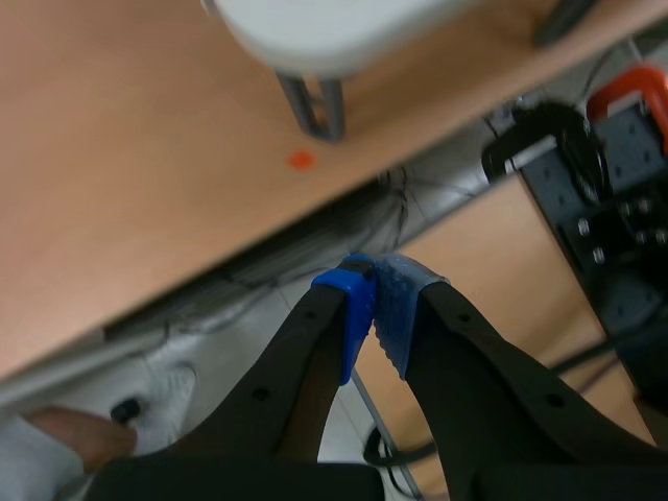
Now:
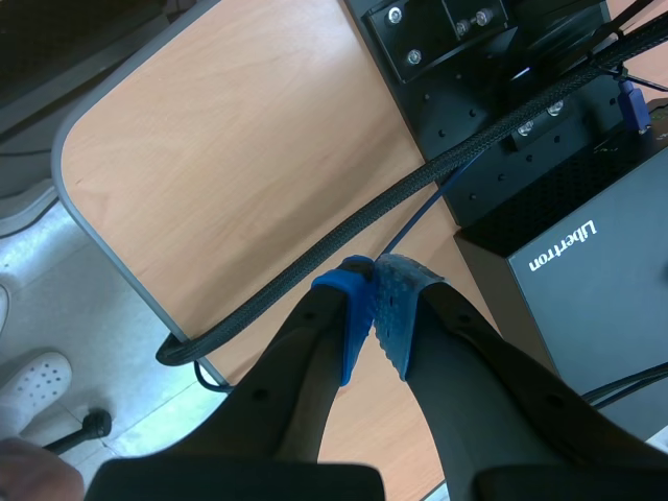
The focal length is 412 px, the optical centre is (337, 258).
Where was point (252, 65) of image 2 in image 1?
[472, 254]
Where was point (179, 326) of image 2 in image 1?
[391, 436]
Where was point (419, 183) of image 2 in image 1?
[602, 352]
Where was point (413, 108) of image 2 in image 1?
[595, 290]
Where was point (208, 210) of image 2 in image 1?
hidden
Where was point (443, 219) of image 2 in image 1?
[621, 383]
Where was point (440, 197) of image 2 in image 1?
[620, 364]
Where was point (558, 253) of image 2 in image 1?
out of view
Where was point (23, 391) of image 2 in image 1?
hidden
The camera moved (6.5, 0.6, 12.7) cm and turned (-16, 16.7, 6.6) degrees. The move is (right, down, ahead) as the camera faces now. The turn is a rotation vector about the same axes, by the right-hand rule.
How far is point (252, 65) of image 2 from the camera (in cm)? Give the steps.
Same point in image 1: (472, 254)
Lens distortion: small
With the camera's turn undone = (472, 254) rotated by (16, -16.7, -6.6) degrees = (342, 129)
Shift in x = 342 - 252 = 90 px
Pixels from centre = 342 - 337 = 5 px
Depth = (focal length · move right - pixels from centre · move ahead) / shift = (412 · 6.5 - 5 · 12.7) / 90 = (2678 - 63.5) / 90 = 2614.5 / 90 = 29.1 cm
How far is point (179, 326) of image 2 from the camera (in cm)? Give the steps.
Same point in image 1: (391, 436)
Lens distortion: small
With the camera's turn undone = (391, 436) rotated by (16, -16.7, -6.6) degrees = (282, 311)
Shift in x = 282 - 179 = 103 px
Pixels from centre = 282 - 337 = -55 px
Depth = (focal length · move right - pixels from centre · move ahead) / shift = (412 · 6.5 - (-55) · 12.7) / 103 = (2678 - (-698.5)) / 103 = 3376.5 / 103 = 32.8 cm
